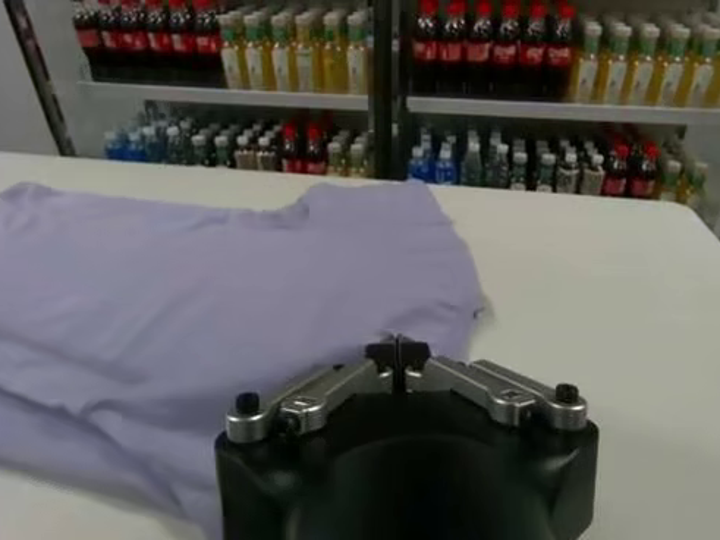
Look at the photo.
[request] What's the camera's distance to point column 154, row 418?
[reply] approximately 32 cm
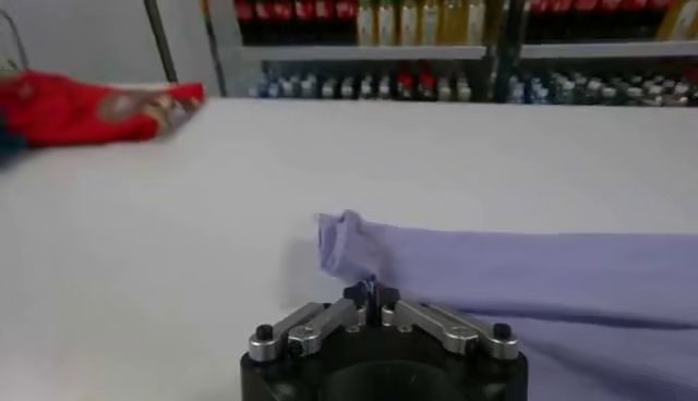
[request] What's the camera's distance to point column 2, row 268?
[reply] approximately 29 cm
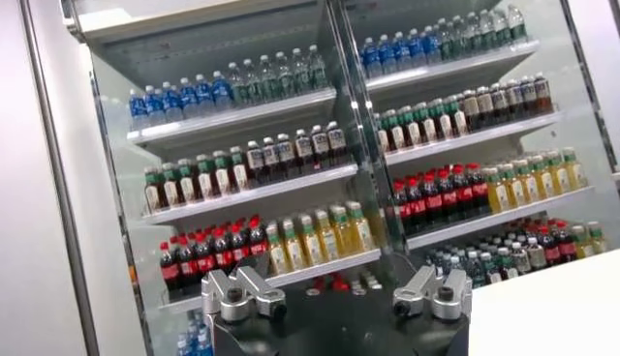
[request] What's the camera's distance to point column 345, row 161?
[reply] approximately 135 cm
